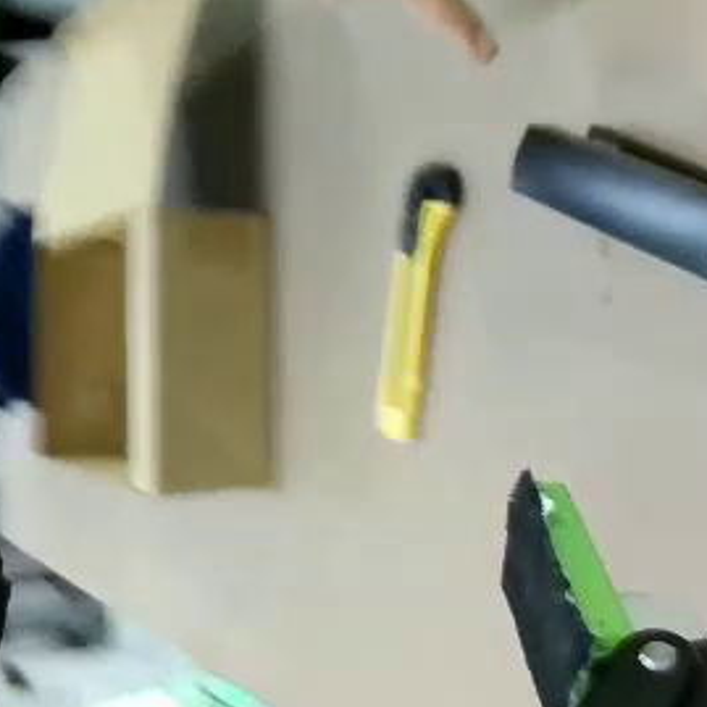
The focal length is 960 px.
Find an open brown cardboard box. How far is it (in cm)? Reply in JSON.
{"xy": [151, 337], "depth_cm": 57.8}
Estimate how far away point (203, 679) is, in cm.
95.7
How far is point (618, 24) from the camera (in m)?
0.38
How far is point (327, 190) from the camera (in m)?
0.58
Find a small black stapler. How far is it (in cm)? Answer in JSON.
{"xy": [668, 216], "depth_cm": 31.6}
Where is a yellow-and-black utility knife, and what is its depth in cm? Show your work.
Location: (413, 321)
Opposite edges: (391, 436), (438, 164)
Size in the image = sqrt((438 - 391)**2 + (436 - 164)**2) = 276 px
Actual size ~ 14.5 cm
Distance from the camera = focal length * actual size / size in the image = 960 * 14.5 / 276 = 50.4 cm
